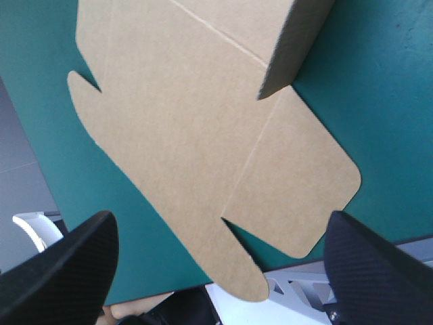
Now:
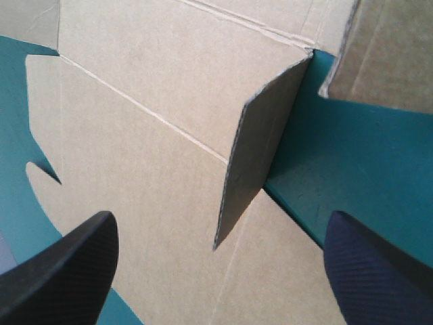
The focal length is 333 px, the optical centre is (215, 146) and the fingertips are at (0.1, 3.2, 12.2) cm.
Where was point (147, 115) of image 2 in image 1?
[196, 22]
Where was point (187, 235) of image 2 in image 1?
[216, 133]
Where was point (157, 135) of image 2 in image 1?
[202, 41]
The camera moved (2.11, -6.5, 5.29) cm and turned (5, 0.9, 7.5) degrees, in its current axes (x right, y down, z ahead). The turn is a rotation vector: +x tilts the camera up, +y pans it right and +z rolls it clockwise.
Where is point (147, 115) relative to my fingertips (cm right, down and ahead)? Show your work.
In image 1: (196, 22)
Lens distortion: small
Corrected for the turn = (196, 22) rotated by (-5, -0.9, -7.5) degrees = (178, 58)
Disparity in y = 58 − 115 = -57 px
Pixels from centre = 58 − 146 = -88 px
Depth = (focal length × move down − pixels from centre × move ahead) ÷ disparity = (333 × (-6.5) − (-88) × 5.29) ÷ (-57) = (-2164.5 − (-465.52)) ÷ (-57) = -1698.98 ÷ (-57) = 29.8 cm
Right of the camera = (x − centre x) × depth ÷ focal length = (147 − 215) × 29.8 ÷ 333 = -6.1 cm
Down from the camera = (y − centre y) × depth ÷ focal length = (115 − 146) × 29.8 ÷ 333 = -2.8 cm
From the fingertips = (right, down, depth) − fingertips = (-6.1, -2.8, 29.8) − (0.1, 3.2, 12.2) = (-6.2, -6.0, 17.6) cm
Between the fingers? no
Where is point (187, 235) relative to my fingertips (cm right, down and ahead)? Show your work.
In image 1: (216, 133)
Lens distortion: small
Corrected for the turn = (216, 133) rotated by (-5, -0.9, -7.5) degrees = (211, 162)
Disparity in y = 162 − 235 = -73 px
Pixels from centre = 162 − 146 = 16 px
Depth = (focal length × move down − pixels from centre × move ahead) ÷ disparity = (333 × (-6.5) − 16 × 5.29) ÷ (-73) = (-2164.5 − 84.64) ÷ (-73) = -2249.14 ÷ (-73) = 30.8 cm
Right of the camera = (x − centre x) × depth ÷ focal length = (187 − 215) × 30.8 ÷ 333 = -2.6 cm
Down from the camera = (y − centre y) × depth ÷ focal length = (235 − 146) × 30.8 ÷ 333 = 8.2 cm
From the fingertips = (right, down, depth) − fingertips = (-2.6, 8.2, 30.8) − (0.1, 3.2, 12.2) = (-2.7, 5.0, 18.6) cm
Between the fingers? no
